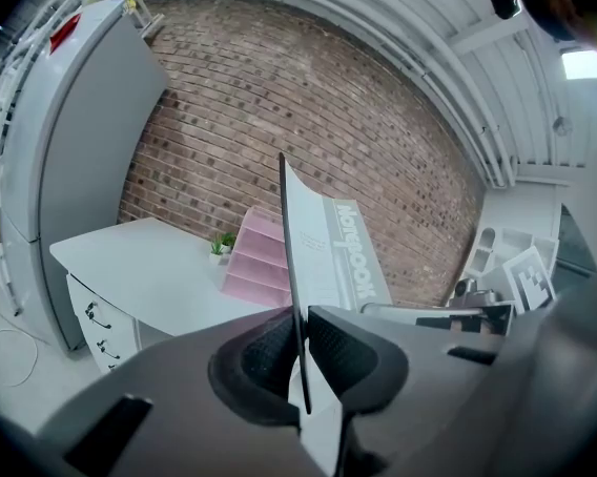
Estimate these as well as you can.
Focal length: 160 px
Q1. Is the separation between the notebook @ x=325, y=249 and the camera under 9 in?
A1. Yes

Q2. Is the separation between the point at x=425, y=189 and the camera under 80 in?
A2. Yes

Q3. Is the separation between the point at x=182, y=125 and the camera under 10 in?
A3. No

